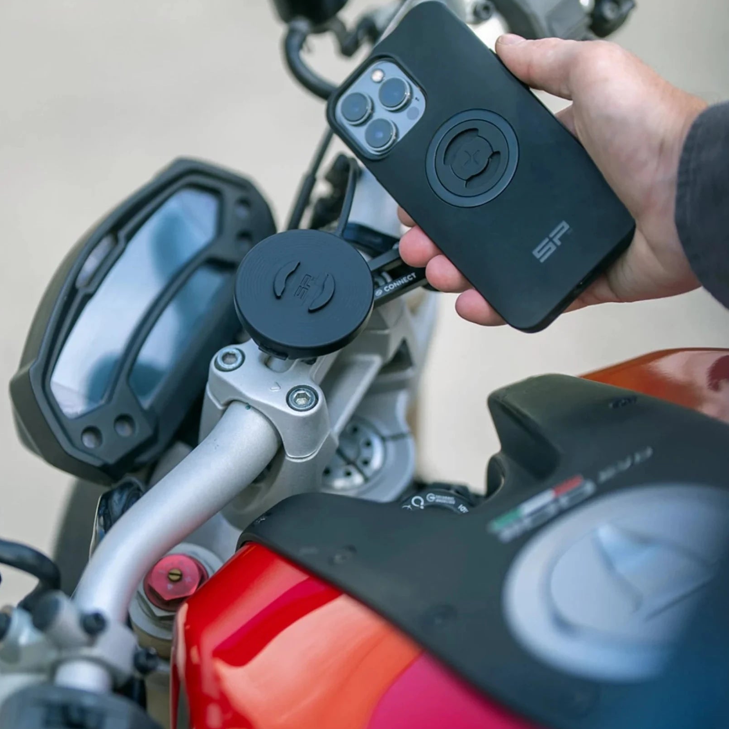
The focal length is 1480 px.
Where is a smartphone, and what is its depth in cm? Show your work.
Pixel: (479, 166)
Endpoints: (377, 47), (585, 286)
Size in pixels = √((585 - 377)² + (286 - 47)²) = 317 px
Actual size ≈ 14.5 cm
Distance = focal length × actual size / size in pixels = 1480 × 14.5 / 317 = 67.7 cm
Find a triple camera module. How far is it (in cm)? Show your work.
Pixel: (380, 107)
Endpoints: (360, 144), (401, 69)
Size in pixels = √((401 - 360)² + (144 - 69)²) = 85 px
Actual size ≈ 4.0 cm
Distance = focal length × actual size / size in pixels = 1480 × 4.0 / 85 = 69.6 cm
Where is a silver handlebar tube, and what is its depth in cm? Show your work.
Pixel: (169, 522)
Endpoints: (55, 680), (258, 413)
Size in pixels = √((258 - 55)² + (680 - 413)²) = 335 px
Actual size ≈ 13.6 cm
Distance = focal length × actual size / size in pixels = 1480 × 13.6 / 335 = 60.1 cm
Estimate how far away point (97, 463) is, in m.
0.69
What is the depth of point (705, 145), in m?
0.63
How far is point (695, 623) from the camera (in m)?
0.52
